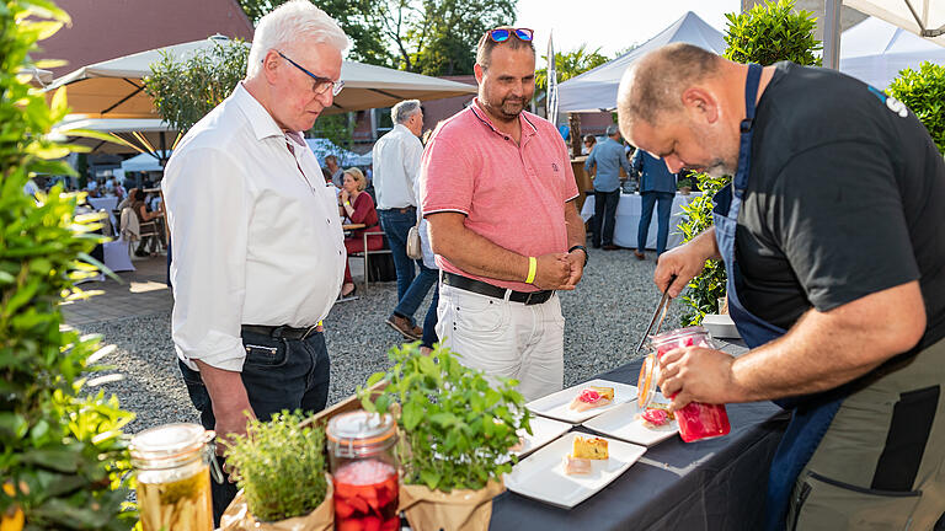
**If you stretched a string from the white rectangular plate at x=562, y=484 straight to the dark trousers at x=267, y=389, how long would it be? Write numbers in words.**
Seventy-five centimetres.

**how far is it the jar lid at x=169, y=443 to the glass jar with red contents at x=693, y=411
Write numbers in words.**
Ninety-eight centimetres.

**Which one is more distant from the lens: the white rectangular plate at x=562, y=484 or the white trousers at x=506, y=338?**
The white trousers.

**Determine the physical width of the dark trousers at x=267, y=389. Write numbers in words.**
Forty-four centimetres.

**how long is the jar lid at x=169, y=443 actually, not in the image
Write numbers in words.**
Thirteen centimetres.

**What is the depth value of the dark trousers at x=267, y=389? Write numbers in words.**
Two hundred three centimetres.

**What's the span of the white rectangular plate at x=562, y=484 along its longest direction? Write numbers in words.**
Twenty-seven centimetres.

